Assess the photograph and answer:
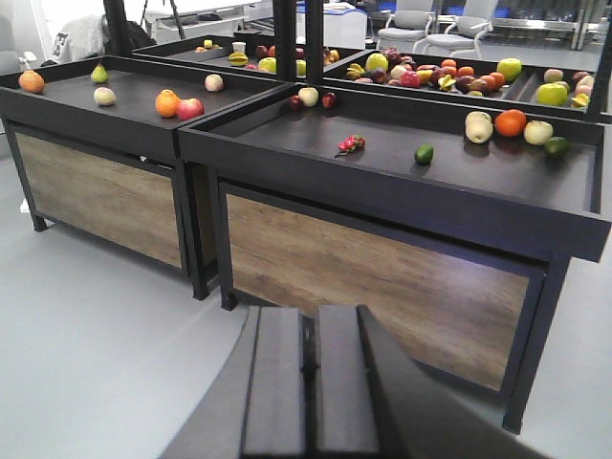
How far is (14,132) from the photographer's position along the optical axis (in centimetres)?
202.8

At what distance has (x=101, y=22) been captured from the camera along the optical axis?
256.6cm

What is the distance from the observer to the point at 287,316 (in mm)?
121

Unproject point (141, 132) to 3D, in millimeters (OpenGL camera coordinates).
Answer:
(-525, 256, -1508)

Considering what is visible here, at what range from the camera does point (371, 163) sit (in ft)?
4.401

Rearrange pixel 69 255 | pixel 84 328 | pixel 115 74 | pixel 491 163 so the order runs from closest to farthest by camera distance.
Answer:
1. pixel 491 163
2. pixel 84 328
3. pixel 69 255
4. pixel 115 74

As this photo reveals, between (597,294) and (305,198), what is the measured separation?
4.305 feet

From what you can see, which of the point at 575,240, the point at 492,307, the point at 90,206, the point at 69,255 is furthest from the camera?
the point at 69,255

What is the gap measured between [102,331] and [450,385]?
1.187 metres

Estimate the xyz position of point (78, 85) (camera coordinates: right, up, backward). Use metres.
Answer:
(-1.013, 0.568, -2.122)

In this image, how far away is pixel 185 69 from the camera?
2.188 m

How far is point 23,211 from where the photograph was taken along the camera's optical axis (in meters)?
2.470

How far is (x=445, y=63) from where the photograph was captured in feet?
7.412

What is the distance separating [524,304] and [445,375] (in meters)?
0.350

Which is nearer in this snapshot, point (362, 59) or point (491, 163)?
point (491, 163)

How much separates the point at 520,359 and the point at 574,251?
382 mm

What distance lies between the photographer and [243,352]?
10.5cm

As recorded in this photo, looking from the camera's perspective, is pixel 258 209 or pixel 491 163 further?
pixel 258 209

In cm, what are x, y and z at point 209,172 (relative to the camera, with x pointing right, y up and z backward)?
(-31.0, 13.0, -152.1)

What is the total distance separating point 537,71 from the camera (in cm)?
213.6

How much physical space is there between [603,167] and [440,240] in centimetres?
42.5

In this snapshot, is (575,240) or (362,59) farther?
(362,59)

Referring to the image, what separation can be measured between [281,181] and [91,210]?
1.060 meters
